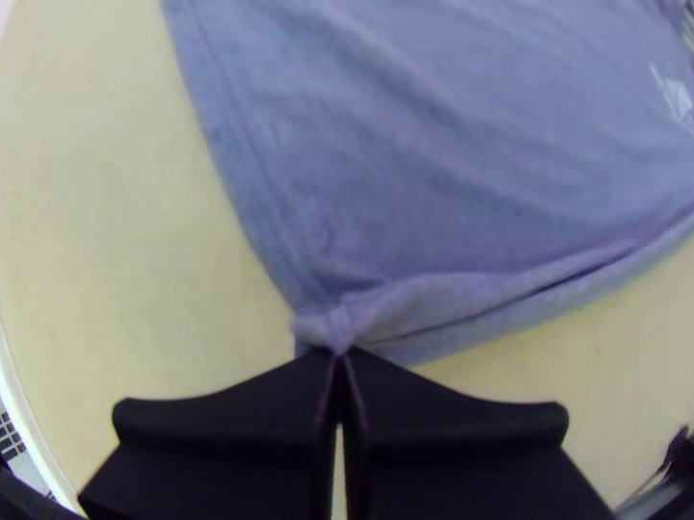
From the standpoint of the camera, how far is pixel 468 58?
6.50 inches

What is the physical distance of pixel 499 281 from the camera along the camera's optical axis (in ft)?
0.531

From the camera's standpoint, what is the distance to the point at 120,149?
15.1cm

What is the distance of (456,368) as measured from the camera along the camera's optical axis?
0.166m

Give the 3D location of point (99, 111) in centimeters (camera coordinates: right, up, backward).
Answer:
(-15.3, 9.4, -14.9)

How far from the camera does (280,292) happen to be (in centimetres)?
15.9

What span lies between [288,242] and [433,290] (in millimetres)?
72

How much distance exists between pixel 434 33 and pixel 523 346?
0.638 ft

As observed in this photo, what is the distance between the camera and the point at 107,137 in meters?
0.150

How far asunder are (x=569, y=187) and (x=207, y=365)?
9.15 inches

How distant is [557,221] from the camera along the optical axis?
0.167m

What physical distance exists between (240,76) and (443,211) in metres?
0.131

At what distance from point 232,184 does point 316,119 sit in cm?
5.3

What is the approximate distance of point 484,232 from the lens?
164 mm

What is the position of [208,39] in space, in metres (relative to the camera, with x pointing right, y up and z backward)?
(-0.081, 0.132, -0.154)

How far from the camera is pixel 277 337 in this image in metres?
0.159

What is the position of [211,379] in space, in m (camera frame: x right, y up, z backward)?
(-0.071, -0.063, -0.157)

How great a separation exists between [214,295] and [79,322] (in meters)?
0.097
